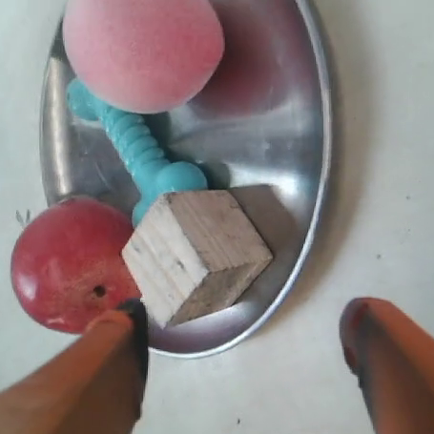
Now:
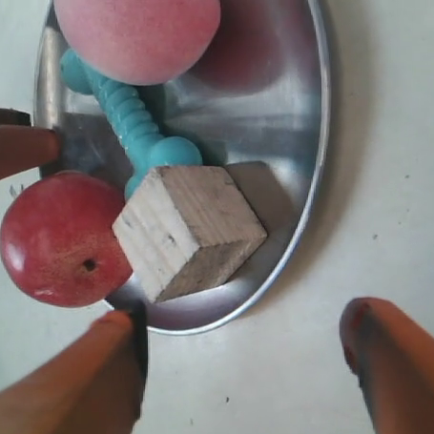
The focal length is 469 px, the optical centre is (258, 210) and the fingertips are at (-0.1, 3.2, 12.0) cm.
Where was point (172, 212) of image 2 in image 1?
[180, 238]
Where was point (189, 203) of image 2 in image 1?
[196, 228]
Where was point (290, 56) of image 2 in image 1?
[292, 83]
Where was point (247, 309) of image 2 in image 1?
[256, 330]
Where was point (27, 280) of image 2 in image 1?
[39, 309]
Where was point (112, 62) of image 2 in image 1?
[119, 93]
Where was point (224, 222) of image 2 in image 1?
[231, 246]
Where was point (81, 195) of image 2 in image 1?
[90, 222]
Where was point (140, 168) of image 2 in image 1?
[147, 194]
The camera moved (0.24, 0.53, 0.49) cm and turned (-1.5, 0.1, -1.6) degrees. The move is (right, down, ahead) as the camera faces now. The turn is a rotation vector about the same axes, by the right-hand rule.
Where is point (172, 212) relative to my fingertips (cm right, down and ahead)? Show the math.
In image 1: (180, 238)
Lens distortion: small, but the point shifts too little to triangulate reliably
Depth ≈ 22.1 cm
Right of the camera = (x - centre x) * depth / focal length = (172 - 258) * 22.1 / 469 = -4.1 cm
Down from the camera = (y - centre y) * depth / focal length = (212 - 210) * 22.1 / 469 = 0.1 cm
Offset = (right, down, depth) - fingertips = (-4.1, 0.1, 22.1) - (-0.1, 3.2, 12.0) = (-4.0, -3.1, 10.1) cm
If I closed now, would that point be between the fingertips? no
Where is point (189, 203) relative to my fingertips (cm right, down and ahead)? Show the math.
In image 1: (196, 228)
Lens distortion: small
Without the rotation = (196, 228) rotated by (1.5, -0.1, 1.6) degrees = (195, 214)
Shift in y = 214 - 203 = 11 px
Pixels from centre = 214 - 210 = 4 px
Depth = (focal length * move down - pixels from centre * move ahead) / shift = (469 * 0.53 - 4 * 0.49) / 11 = (248.57 - 1.96) / 11 = 246.61 / 11 = 22.4 cm
Right of the camera = (x - centre x) * depth / focal length = (189 - 258) * 22.4 / 469 = -3.3 cm
Down from the camera = (y - centre y) * depth / focal length = (203 - 210) * 22.4 / 469 = -0.3 cm
Offset = (right, down, depth) - fingertips = (-3.3, -0.3, 22.4) - (-0.1, 3.2, 12.0) = (-3.2, -3.5, 10.4) cm
If I closed now, would that point be between the fingertips? no
